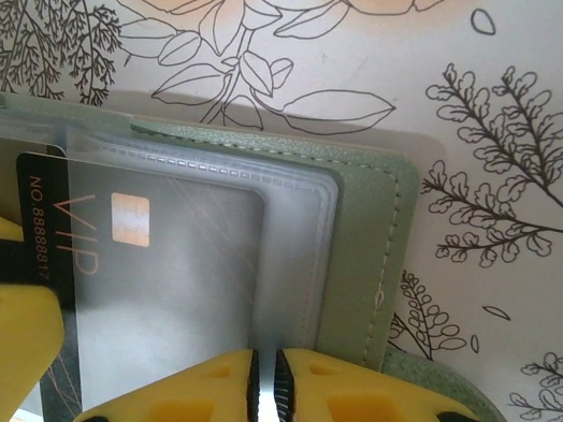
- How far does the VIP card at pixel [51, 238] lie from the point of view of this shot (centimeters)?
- That's 9.6 cm.
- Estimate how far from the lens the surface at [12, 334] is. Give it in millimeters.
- Approximately 74 mm.
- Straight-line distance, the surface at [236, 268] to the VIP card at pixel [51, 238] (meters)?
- About 0.045 m, straight-line.
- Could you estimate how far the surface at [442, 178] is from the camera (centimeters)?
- I'd estimate 7.5 cm.
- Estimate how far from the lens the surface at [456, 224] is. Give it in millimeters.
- 77 mm or so.
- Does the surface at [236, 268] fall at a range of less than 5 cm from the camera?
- No
